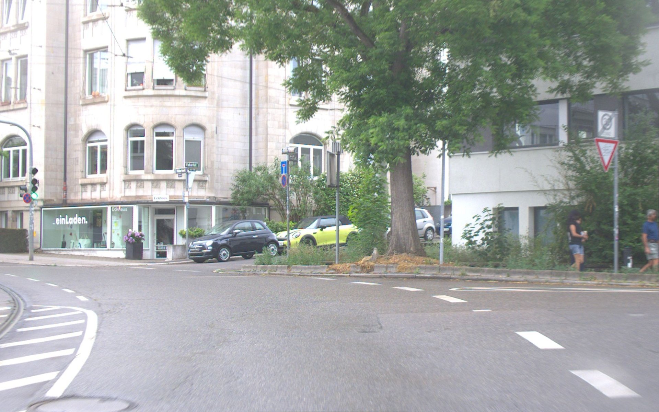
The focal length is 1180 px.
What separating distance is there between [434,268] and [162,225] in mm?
24459

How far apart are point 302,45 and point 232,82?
23587mm

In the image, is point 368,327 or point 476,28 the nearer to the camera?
point 368,327

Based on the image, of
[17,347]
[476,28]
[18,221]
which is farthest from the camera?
[18,221]

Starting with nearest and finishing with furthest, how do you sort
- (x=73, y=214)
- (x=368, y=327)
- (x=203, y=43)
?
(x=368, y=327) → (x=203, y=43) → (x=73, y=214)

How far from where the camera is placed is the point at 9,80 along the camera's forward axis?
56090 millimetres

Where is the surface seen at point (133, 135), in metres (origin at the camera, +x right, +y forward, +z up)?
(-8.34, 50.51, 2.85)

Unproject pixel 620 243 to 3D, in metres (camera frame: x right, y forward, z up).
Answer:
(7.23, 29.01, -1.03)

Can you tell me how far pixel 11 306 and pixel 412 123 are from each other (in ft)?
34.2

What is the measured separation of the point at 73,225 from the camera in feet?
176

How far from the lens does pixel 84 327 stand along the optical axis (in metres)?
14.8

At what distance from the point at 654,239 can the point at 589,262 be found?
1.85 m

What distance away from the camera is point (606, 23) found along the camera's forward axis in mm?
27075

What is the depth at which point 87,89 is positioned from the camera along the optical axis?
176ft

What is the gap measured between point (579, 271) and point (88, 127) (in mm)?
32127

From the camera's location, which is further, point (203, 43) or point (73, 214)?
point (73, 214)

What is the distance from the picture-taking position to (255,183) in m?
49.3

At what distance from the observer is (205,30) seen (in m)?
31.7

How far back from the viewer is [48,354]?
12076 millimetres

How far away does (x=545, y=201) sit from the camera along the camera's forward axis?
116 feet

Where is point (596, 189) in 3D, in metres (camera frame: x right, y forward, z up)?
(6.71, 29.28, 0.31)

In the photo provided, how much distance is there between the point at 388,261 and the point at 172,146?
30.9 metres

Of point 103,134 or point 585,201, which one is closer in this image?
point 585,201
